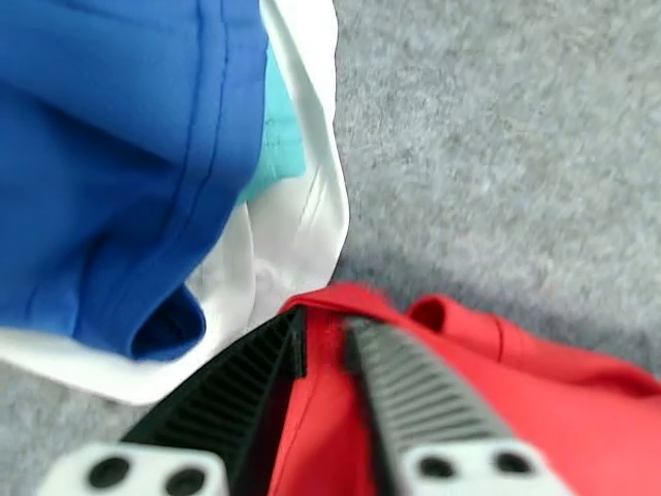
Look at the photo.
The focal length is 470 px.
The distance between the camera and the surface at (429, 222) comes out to 162 millimetres.
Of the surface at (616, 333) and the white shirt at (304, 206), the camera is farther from the surface at (616, 333).
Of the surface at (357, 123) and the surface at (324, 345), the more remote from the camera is the surface at (357, 123).
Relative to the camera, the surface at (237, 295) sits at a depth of 147 millimetres.
